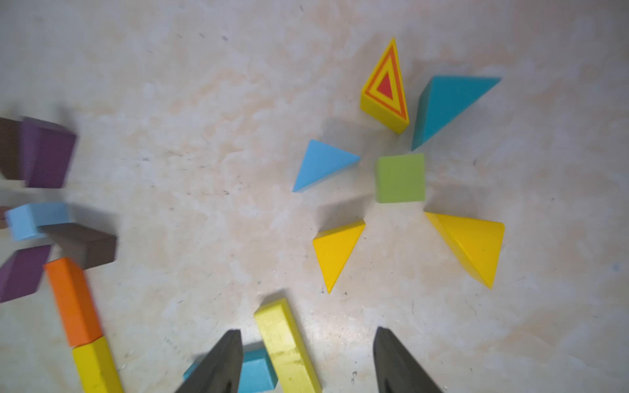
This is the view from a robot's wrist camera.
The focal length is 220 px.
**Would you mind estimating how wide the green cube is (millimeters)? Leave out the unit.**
31

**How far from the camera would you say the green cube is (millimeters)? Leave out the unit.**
146

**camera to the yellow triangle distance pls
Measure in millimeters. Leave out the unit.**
161

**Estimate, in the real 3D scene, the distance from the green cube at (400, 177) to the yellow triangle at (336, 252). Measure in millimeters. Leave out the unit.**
66

